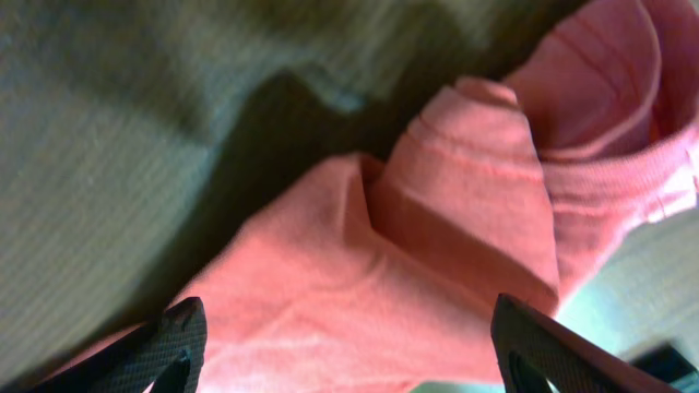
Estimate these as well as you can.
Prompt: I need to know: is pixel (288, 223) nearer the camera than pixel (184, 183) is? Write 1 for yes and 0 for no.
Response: 1

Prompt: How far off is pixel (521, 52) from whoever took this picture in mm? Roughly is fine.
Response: Somewhere near 124 mm.

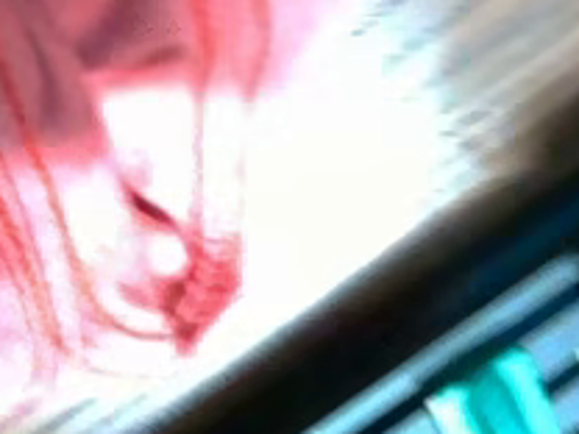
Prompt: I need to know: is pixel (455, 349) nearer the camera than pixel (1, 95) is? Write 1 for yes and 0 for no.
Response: 0

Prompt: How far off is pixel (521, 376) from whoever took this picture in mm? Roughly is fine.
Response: Somewhere near 174 mm.

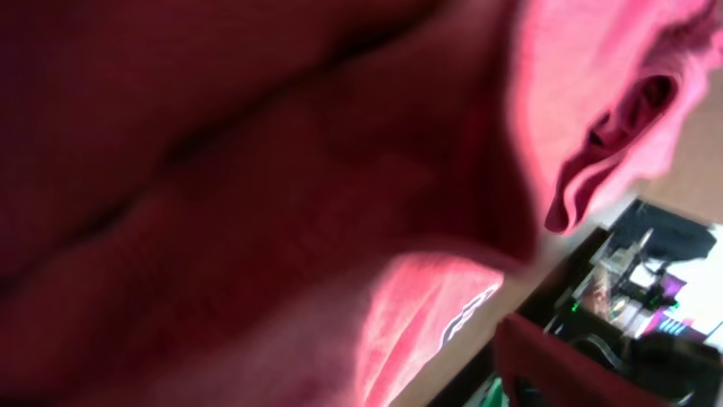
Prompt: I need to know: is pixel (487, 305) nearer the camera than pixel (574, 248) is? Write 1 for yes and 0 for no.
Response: 1

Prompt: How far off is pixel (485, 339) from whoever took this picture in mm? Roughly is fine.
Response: Somewhere near 340 mm.

